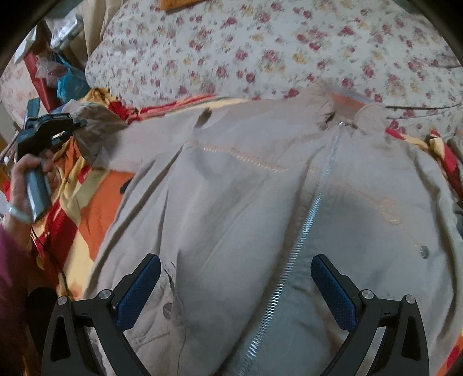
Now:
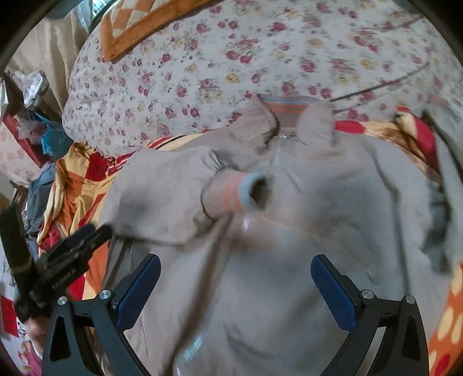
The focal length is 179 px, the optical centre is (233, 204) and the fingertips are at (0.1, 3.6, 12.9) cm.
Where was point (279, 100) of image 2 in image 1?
[340, 90]
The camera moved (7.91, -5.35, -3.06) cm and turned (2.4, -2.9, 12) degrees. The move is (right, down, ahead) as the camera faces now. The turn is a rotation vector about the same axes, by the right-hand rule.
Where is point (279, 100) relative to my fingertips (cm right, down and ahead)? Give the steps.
Same point in image 1: (340, 90)
Lens distortion: too large to triangulate
Depth by eye ≈ 26.4 cm
Right of the camera ≈ 8.0 cm
Down from the camera ≈ -18.1 cm
From the fingertips = (right, down, depth) - fingertips = (8.0, -18.1, 26.4) - (0.1, 3.6, 12.9) = (7.9, -21.7, 13.5) cm
Between the fingers? no
